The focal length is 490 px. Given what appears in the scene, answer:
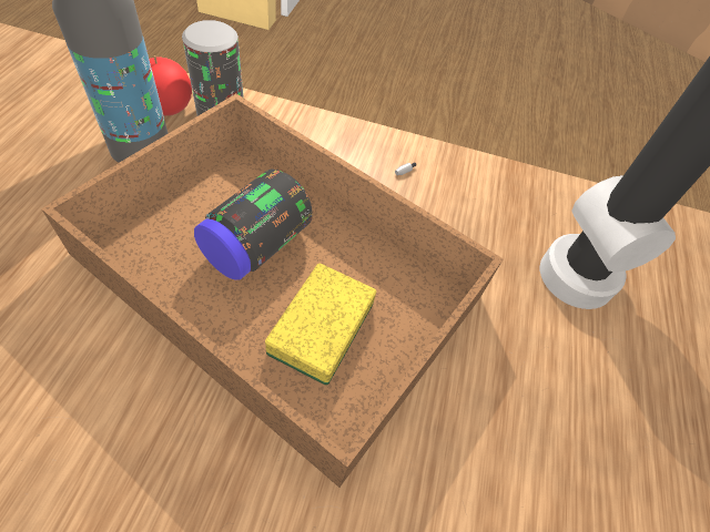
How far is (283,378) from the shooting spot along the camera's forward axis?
0.48 meters

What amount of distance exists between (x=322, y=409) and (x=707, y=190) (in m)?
1.97

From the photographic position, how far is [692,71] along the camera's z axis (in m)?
2.33

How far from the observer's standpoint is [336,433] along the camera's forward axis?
17.86 inches

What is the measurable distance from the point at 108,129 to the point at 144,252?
0.16 meters

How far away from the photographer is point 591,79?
2.20 meters

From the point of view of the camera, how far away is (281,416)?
0.40 m

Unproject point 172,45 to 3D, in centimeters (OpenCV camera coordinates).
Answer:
(-74.8, -90.3, 201.1)

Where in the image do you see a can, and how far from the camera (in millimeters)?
[212, 63], 595 millimeters

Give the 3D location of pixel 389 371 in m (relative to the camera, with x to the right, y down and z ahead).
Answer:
(0.035, 0.107, 0.495)

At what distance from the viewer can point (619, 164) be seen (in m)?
1.87

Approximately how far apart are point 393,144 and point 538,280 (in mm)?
276

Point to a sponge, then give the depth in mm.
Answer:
(321, 324), 485 mm

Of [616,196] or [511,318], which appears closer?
[616,196]

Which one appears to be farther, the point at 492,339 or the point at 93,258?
the point at 492,339

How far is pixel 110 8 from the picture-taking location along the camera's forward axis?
1.556 ft

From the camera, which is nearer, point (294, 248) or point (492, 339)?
point (492, 339)

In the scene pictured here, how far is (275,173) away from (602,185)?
34.1 centimetres

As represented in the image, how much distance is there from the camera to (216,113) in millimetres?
590

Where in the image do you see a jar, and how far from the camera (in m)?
[254,224], 0.495 m
